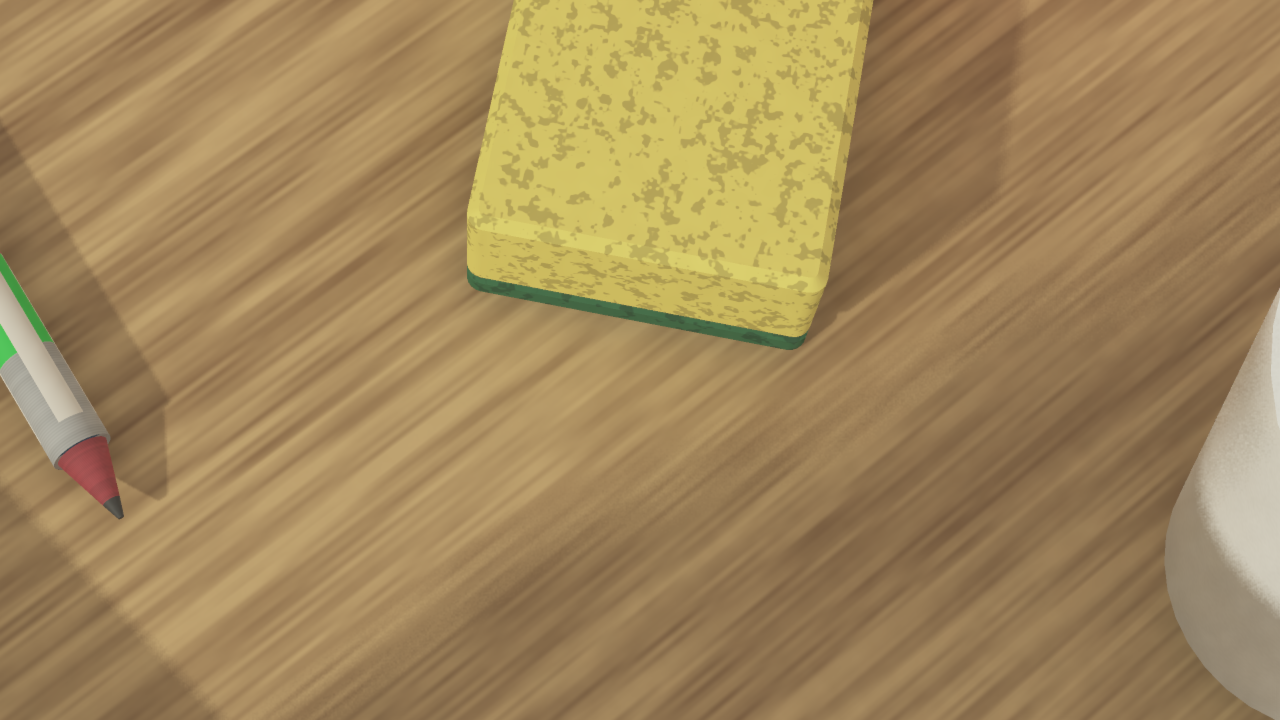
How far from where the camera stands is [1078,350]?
44.9 cm

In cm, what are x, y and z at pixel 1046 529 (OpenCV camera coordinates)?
(7.4, 3.1, 43.6)

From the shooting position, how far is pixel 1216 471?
384mm

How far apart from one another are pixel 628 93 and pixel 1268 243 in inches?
5.08

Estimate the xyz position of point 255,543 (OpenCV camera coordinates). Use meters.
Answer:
(-0.068, 0.032, 0.425)

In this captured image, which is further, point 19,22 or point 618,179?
point 19,22

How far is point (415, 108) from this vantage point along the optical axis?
45.6 cm

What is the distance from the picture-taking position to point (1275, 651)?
0.389 meters

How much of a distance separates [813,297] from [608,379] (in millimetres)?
44

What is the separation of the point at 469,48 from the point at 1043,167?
0.112 metres

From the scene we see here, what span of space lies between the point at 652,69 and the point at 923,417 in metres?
0.081

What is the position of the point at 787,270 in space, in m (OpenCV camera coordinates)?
(0.025, -0.015, 0.415)

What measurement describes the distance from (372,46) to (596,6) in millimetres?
53

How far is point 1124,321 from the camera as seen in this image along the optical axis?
451 mm

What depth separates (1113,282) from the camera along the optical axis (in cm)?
45.4

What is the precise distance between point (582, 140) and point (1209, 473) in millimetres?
121

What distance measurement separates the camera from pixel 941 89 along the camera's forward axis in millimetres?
465

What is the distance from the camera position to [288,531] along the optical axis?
0.426 m

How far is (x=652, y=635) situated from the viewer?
16.72 inches
